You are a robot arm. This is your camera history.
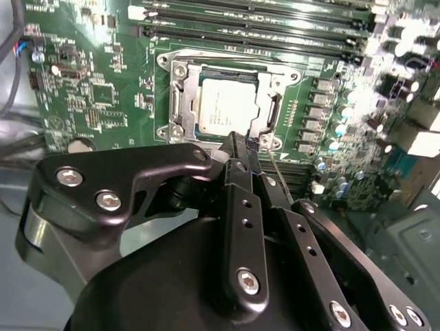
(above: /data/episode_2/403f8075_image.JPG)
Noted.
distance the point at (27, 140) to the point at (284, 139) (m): 0.220
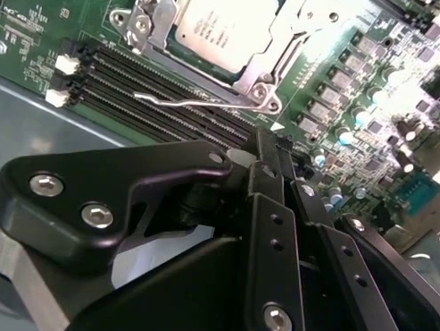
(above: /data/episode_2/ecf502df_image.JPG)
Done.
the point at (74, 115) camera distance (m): 0.212
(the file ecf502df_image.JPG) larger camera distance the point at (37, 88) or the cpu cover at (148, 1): point at (37, 88)
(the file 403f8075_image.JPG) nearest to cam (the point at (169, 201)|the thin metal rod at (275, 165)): point at (169, 201)
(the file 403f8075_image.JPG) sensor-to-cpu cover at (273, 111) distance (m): 0.208
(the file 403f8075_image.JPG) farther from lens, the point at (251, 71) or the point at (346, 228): point at (346, 228)
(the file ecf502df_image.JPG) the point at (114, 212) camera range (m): 0.075
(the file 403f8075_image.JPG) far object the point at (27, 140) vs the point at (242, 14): point at (27, 140)
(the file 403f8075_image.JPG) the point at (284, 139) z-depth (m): 0.224
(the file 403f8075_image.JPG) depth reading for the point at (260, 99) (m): 0.198
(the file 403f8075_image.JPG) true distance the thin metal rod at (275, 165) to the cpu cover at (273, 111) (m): 0.049
